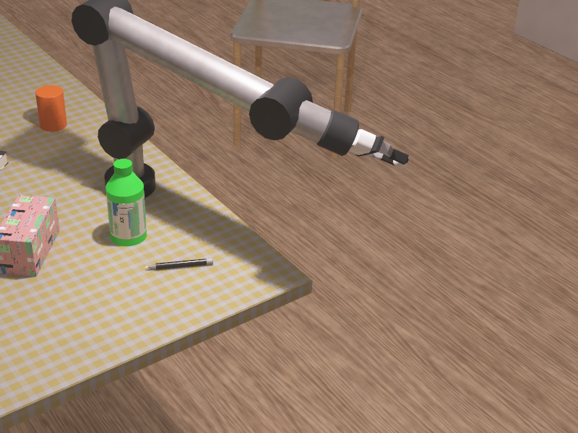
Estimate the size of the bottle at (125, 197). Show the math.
Physical size ≈ 15.3 cm
Opposite edges: (122, 159), (129, 246)
Size in pixels = sqrt((129 - 122)^2 + (246 - 159)^2) = 87 px
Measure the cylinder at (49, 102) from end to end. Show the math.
Physical size ≈ 9.2 cm
Opposite edges: (48, 85), (53, 131)
Size in pixels = sqrt((53 - 48)^2 + (131 - 85)^2) = 46 px
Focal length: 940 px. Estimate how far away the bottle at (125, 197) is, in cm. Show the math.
Depth = focal length * physical size / size in pixels = 940 * 15.3 / 87 = 165.3 cm
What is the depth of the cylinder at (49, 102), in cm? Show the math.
Depth = focal length * physical size / size in pixels = 940 * 9.2 / 46 = 188.0 cm
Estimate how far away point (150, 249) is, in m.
1.584
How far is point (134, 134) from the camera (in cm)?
163.0
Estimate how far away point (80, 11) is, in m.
1.522
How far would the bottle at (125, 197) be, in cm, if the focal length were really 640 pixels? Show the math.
Depth = focal length * physical size / size in pixels = 640 * 15.3 / 87 = 112.6 cm
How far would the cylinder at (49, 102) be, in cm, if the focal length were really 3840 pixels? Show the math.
Depth = focal length * physical size / size in pixels = 3840 * 9.2 / 46 = 768.0 cm
